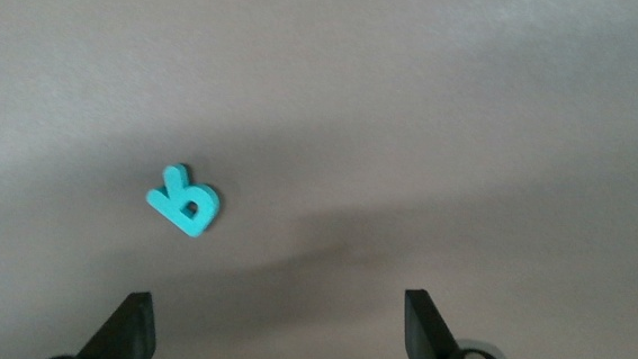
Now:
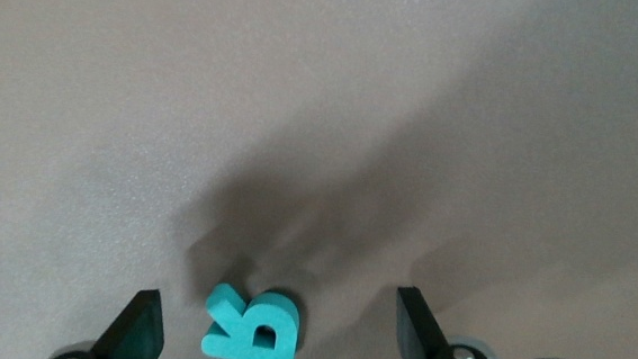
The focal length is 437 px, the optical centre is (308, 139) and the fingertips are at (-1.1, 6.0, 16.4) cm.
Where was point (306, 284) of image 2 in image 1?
[232, 192]
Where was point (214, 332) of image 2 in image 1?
[160, 190]
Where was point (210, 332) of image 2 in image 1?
[157, 189]
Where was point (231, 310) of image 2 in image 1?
[178, 182]
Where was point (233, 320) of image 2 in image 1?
[176, 189]
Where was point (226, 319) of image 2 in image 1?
[172, 186]
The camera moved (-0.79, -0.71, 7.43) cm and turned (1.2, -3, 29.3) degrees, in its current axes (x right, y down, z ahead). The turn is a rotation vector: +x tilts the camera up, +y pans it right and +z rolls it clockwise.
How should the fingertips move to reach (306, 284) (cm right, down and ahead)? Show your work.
Same point in image 1: (232, 192)
Lens distortion: small
Without the rotation = (232, 192) rotated by (-1.2, 3, -29.3) degrees = (292, 225)
Disparity in y = 225 - 284 = -59 px
Pixels from centre = 225 - 139 = 86 px
Depth = (focal length × move down - pixels from centre × move ahead) / disparity = (437 × (-0.71) - 86 × 7.43) / (-59) = (-310.27 - 638.98) / (-59) = -949.25 / (-59) = 16.1 cm
Right of the camera = (x - centre x) × depth / focal length = (306 - 308) × 16.1 / 437 = -0.1 cm
Down from the camera = (y - centre y) × depth / focal length = (284 - 139) × 16.1 / 437 = 5.3 cm
Offset = (right, down, depth) - fingertips = (-0.1, 5.3, 16.1) - (-1.1, 6.0, 16.4) = (1.0, -0.7, -0.3) cm
Between the fingers? yes
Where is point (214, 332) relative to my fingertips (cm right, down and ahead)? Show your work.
Same point in image 1: (160, 190)
Lens distortion: small
Without the rotation = (160, 190) rotated by (-1.2, 3, -29.3) degrees = (229, 258)
Disparity in y = 258 - 332 = -74 px
Pixels from centre = 258 - 139 = 119 px
Depth = (focal length × move down - pixels from centre × move ahead) / disparity = (437 × (-0.71) - 119 × 7.43) / (-74) = (-310.27 - 884.17) / (-74) = -1194.44 / (-74) = 16.1 cm
Right of the camera = (x - centre x) × depth / focal length = (214 - 308) × 16.1 / 437 = -3.5 cm
Down from the camera = (y - centre y) × depth / focal length = (332 - 139) × 16.1 / 437 = 7.1 cm
Offset = (right, down, depth) - fingertips = (-3.5, 7.1, 16.1) - (-1.1, 6.0, 16.4) = (-2.4, 1.1, -0.3) cm
Between the fingers? maybe
